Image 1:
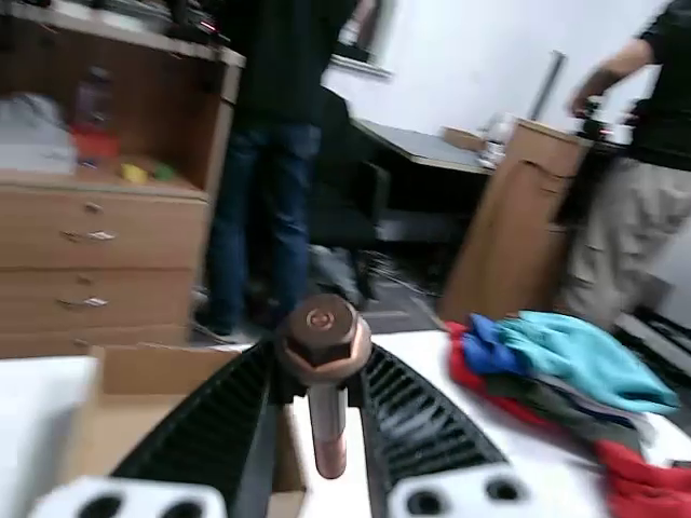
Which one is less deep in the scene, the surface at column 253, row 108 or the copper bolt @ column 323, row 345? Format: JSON {"answer": "copper bolt @ column 323, row 345"}
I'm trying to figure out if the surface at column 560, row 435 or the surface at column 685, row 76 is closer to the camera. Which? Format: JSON {"answer": "surface at column 560, row 435"}
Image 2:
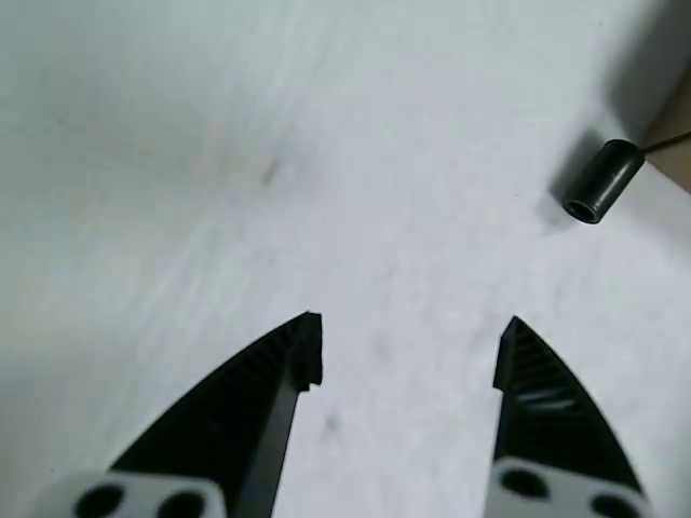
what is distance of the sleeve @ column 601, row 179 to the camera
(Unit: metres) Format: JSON {"answer_m": 0.206}
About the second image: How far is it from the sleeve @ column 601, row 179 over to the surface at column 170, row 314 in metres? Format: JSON {"answer_m": 0.188}
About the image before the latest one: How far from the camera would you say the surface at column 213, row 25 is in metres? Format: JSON {"answer_m": 1.160}
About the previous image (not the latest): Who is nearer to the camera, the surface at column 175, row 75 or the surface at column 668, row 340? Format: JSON {"answer": "surface at column 175, row 75"}
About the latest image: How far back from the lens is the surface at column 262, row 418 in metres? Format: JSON {"answer_m": 0.094}
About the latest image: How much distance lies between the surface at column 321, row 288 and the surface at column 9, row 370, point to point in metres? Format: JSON {"answer_m": 0.126}
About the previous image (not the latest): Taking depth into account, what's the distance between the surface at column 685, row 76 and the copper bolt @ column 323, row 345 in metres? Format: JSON {"answer_m": 1.704}
